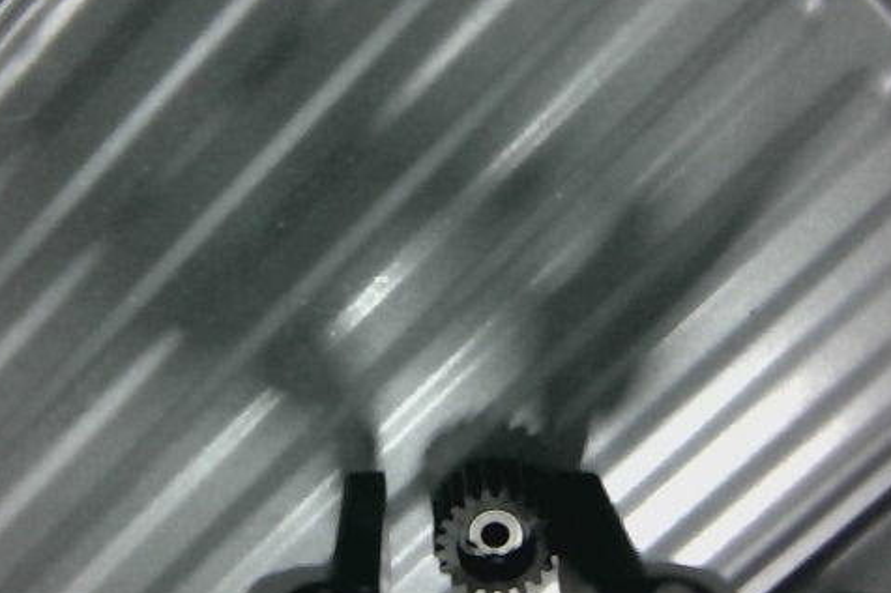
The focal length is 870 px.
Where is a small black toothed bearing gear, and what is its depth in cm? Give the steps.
Position in the image: (491, 524)
Edges: (435, 532), (545, 524)
Span in the image = √((545 − 435)² + (532 − 524)²) = 110 px
Actual span ≈ 1.9 cm
Depth = focal length × actual span ÷ span in the image = 870 × 1.9 ÷ 110 = 15.0 cm
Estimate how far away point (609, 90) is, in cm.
14.0
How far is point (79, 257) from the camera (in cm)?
14.8
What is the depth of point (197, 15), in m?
0.140
